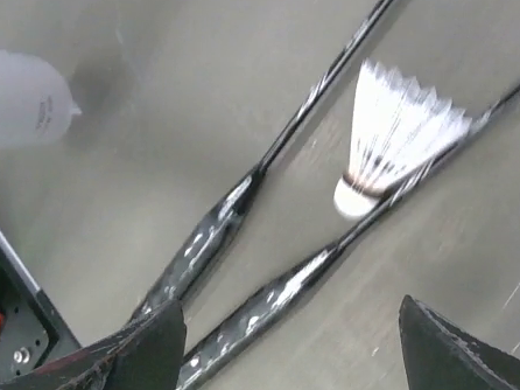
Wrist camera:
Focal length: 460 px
Prompt: In the camera view, which side of the shuttlecock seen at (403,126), left or right, faces toward the gripper?
Response: left

Prompt: To extend this photo's scene beyond the gripper, continuing away from the shuttlecock, should I add canvas on the left or right edge?
Response: left

